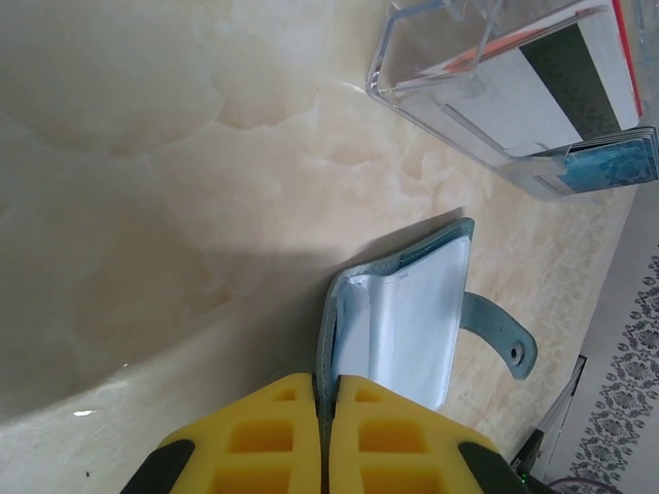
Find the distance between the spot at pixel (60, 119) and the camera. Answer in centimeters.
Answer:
7
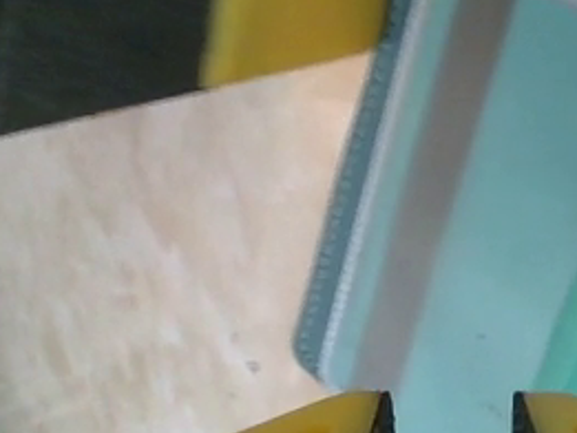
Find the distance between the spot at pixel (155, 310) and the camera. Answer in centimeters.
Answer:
27
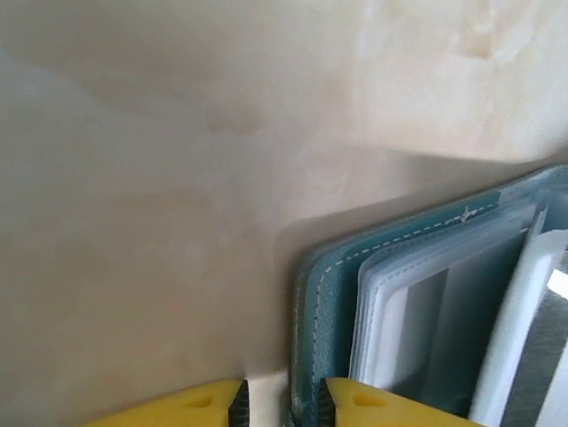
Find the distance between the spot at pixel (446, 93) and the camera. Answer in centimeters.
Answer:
9
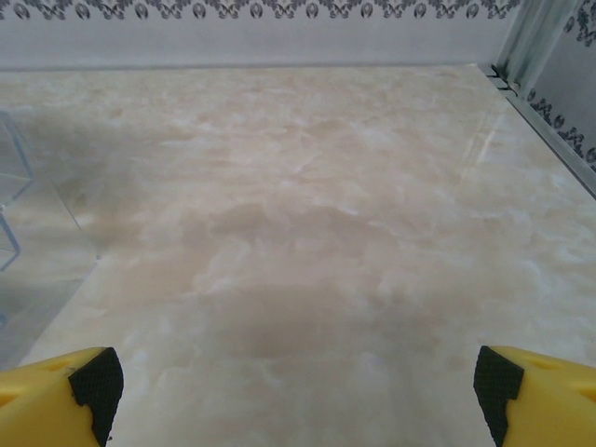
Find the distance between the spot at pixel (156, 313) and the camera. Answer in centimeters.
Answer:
20
